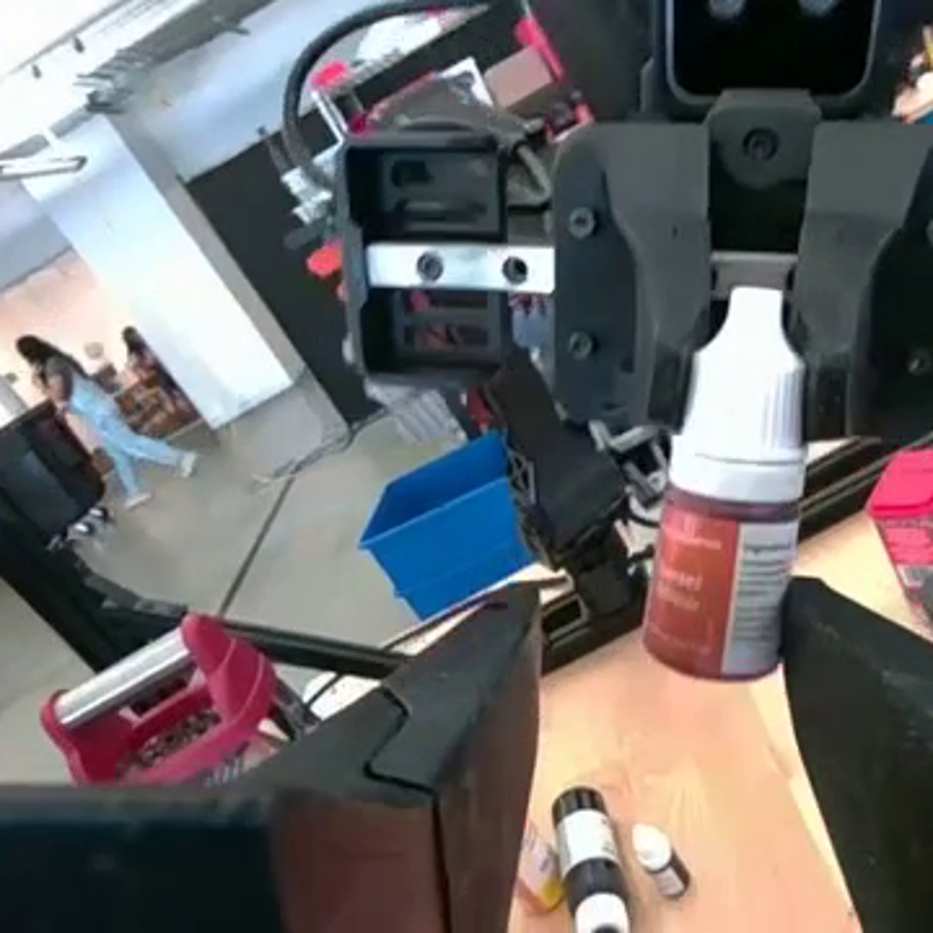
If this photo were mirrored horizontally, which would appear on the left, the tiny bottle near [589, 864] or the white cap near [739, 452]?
the white cap

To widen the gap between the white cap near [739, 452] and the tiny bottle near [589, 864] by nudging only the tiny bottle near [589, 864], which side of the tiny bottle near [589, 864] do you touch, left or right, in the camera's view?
right

